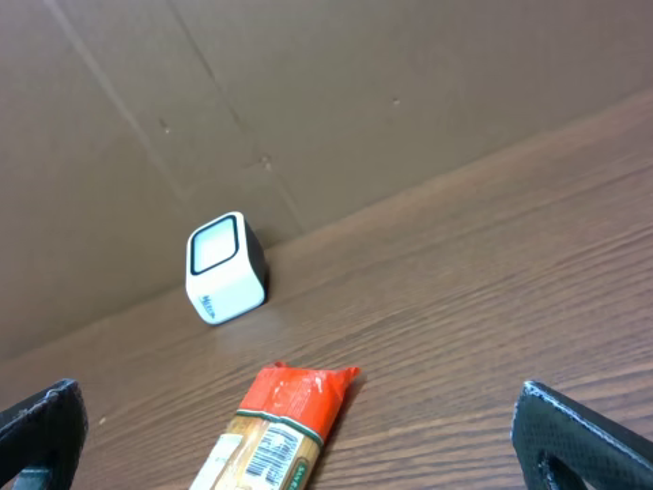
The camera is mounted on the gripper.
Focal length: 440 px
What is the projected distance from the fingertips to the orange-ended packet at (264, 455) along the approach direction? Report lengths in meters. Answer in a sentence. Looking down the gripper's axis, the fingertips are behind the orange-ended packet at (264, 455) by 0.137 m.
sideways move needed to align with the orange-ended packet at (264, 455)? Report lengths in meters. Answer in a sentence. Seen from the wrist camera, the orange-ended packet at (264, 455) is offset from the fingertips by 0.023 m left.
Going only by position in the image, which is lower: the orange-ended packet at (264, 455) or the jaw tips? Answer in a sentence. In the image, the orange-ended packet at (264, 455) appears lower than the jaw tips.
